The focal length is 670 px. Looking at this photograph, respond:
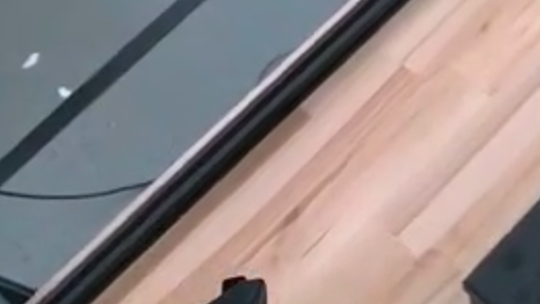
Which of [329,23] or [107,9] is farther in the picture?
[107,9]

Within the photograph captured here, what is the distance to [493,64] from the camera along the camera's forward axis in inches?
18.95

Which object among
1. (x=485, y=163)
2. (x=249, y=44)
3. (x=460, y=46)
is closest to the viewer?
(x=485, y=163)

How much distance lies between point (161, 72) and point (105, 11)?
0.308m

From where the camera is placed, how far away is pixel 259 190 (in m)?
0.498

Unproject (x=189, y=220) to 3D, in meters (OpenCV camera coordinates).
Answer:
(-0.058, 0.052, 0.506)

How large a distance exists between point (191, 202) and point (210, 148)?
0.139ft

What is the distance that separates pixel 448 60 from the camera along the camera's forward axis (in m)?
0.496

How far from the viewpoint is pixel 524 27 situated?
48.8 cm

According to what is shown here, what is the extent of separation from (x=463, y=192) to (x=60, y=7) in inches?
71.02

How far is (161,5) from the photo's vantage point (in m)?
1.919

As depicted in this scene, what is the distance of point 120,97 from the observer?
180.3 centimetres

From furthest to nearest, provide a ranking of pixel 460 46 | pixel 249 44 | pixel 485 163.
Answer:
pixel 249 44, pixel 460 46, pixel 485 163

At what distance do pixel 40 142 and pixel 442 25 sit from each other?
58.83 inches

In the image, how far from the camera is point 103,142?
5.741 feet

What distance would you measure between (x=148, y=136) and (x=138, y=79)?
186 millimetres

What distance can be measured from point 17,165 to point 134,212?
4.635 ft

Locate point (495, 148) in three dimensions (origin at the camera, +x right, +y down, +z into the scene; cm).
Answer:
(15.8, -0.2, 45.0)

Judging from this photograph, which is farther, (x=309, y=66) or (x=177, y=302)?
(x=309, y=66)

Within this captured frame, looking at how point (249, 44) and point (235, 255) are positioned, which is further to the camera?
point (249, 44)

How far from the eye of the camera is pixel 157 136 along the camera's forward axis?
170.7cm

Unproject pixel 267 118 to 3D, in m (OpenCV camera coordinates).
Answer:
(0.000, -0.025, 0.511)

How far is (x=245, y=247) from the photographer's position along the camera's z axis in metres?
0.480
